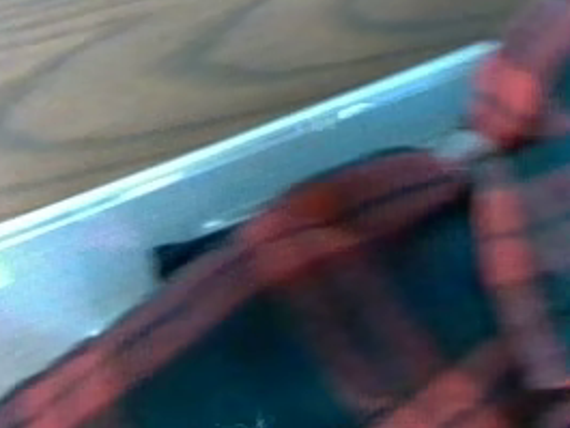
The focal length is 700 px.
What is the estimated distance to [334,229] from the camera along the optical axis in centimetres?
20.7

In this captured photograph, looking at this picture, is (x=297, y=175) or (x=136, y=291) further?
(x=136, y=291)

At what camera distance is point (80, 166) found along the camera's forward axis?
398 mm

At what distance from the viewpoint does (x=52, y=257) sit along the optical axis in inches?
9.61

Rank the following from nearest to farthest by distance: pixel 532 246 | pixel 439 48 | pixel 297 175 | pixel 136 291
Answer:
pixel 532 246, pixel 297 175, pixel 136 291, pixel 439 48

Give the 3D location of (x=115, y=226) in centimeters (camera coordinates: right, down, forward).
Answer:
(-5.3, 0.4, 24.2)

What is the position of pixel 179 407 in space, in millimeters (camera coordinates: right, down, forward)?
(-26, 51, 192)

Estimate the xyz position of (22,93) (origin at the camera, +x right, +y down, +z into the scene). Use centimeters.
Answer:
(-13.8, -6.5, 41.7)

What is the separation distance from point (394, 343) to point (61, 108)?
11.08 inches

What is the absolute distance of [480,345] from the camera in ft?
0.605

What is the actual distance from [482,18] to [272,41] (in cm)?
12.1

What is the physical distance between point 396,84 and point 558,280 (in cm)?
9.4

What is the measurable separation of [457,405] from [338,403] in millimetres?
31

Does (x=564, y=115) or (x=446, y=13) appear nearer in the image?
(x=564, y=115)

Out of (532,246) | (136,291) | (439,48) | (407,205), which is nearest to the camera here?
(532,246)

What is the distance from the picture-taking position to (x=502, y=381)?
0.588 ft

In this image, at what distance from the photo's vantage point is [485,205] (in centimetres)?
19.3

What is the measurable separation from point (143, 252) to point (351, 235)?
0.083 metres

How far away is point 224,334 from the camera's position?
7.71 inches

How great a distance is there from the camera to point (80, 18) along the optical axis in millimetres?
426

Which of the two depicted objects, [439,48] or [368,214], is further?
[439,48]

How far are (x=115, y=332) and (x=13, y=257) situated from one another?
0.050m

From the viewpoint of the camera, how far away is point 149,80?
16.06 inches
